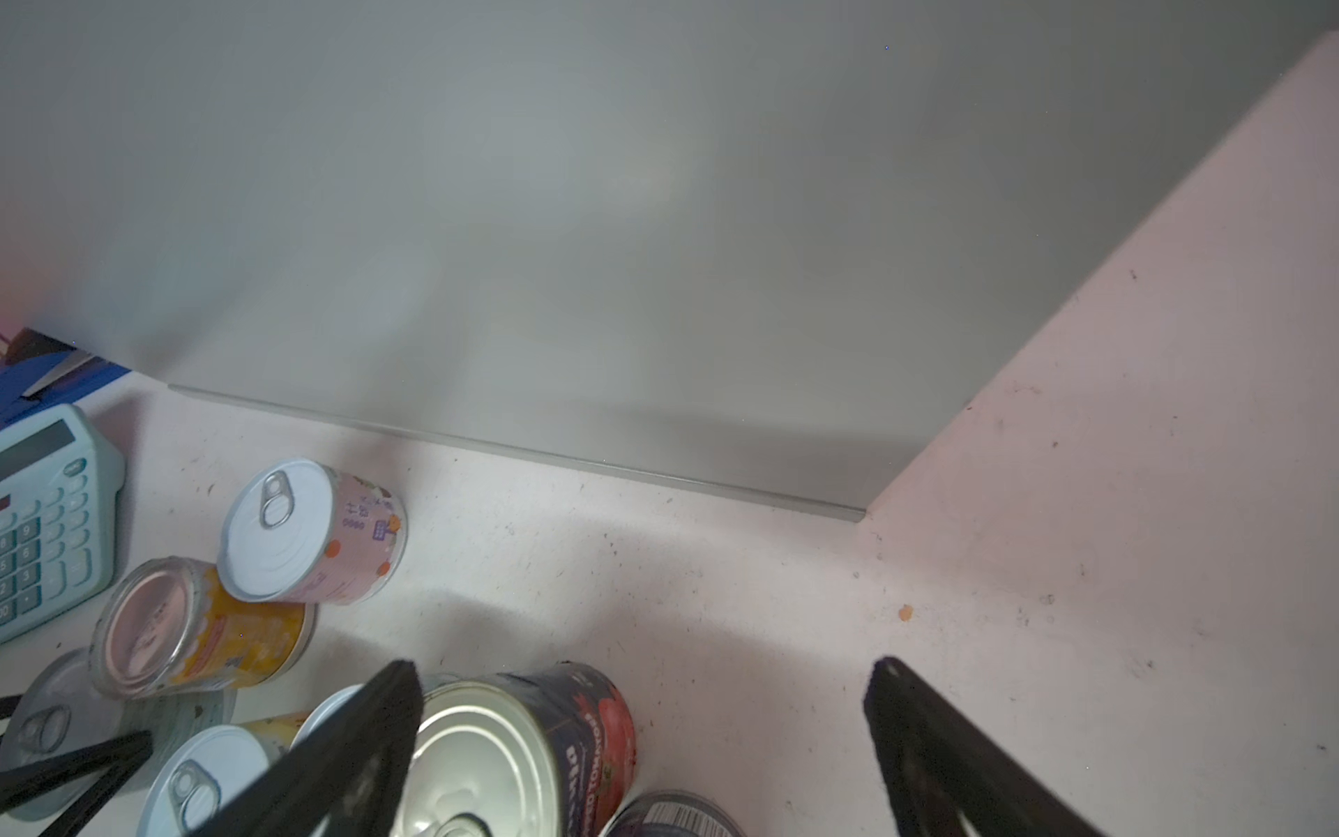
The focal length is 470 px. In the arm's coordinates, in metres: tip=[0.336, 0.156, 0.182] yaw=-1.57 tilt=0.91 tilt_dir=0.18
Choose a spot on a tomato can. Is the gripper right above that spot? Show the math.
Tomato can: at (523, 765)
Where the gripper would land: (711, 659)
Gap right in the image ≈ -0.054 m
Gap up in the image ≈ -0.027 m
Image right, in the arm's axes = (cos(yaw), sin(yaw)) = (cos(-1.57), sin(-1.57)) = (0.001, -1.000)
Image up, in the arm's axes = (-sin(yaw), cos(yaw)) = (1.000, 0.001)
Move = gap right × image right + gap up × image up = -0.054 × (0.001, -1.000) + (-0.027) × (1.000, 0.001) = (-0.027, 0.054) m
New position = tip + move = (0.336, 0.156) + (-0.027, 0.054) = (0.309, 0.210) m
Length of the move = √((-0.027)² + 0.054²) = 0.060 m
Lined up (within 0.02 m)? 0.060 ≥ 0.02, so no
